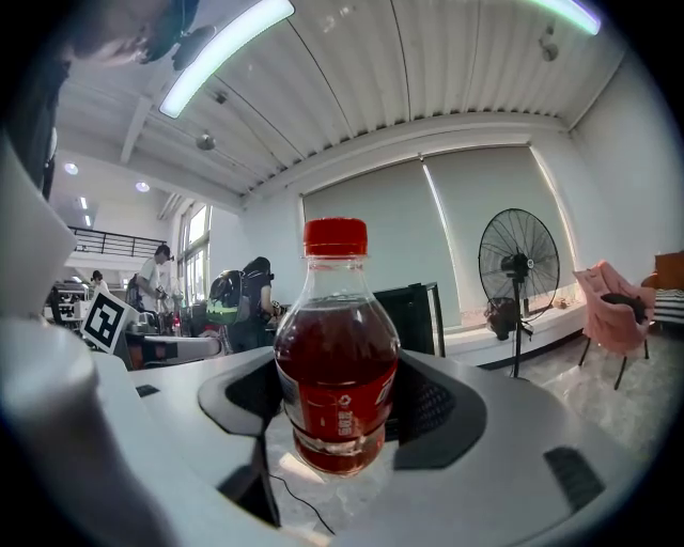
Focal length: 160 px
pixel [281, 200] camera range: 2.255 metres
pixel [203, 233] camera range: 3.626 metres
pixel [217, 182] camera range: 2.011 metres
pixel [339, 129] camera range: 1.614 metres
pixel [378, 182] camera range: 1.933 metres
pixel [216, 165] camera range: 1.653 metres
